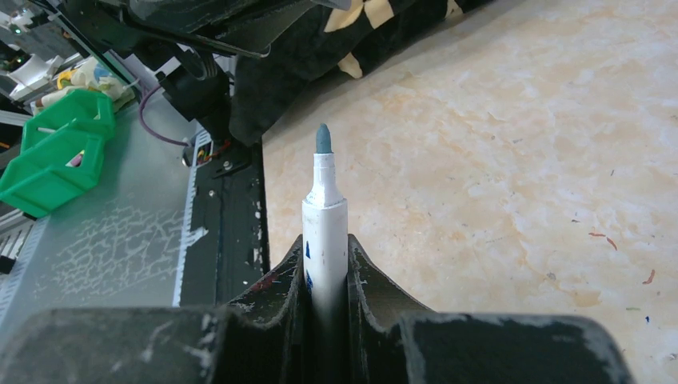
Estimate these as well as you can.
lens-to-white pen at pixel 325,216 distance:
8.7 cm
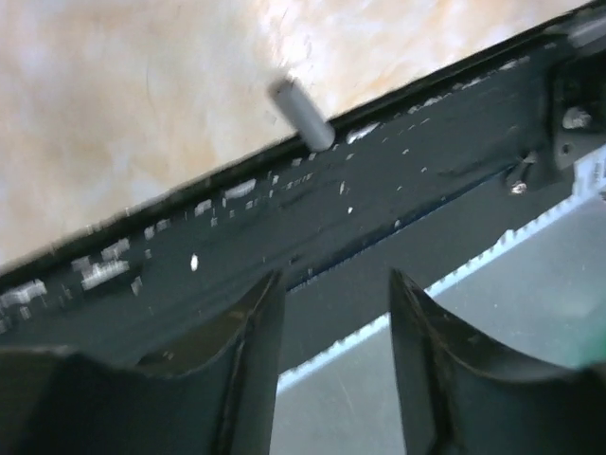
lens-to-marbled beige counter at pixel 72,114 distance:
14.9 cm
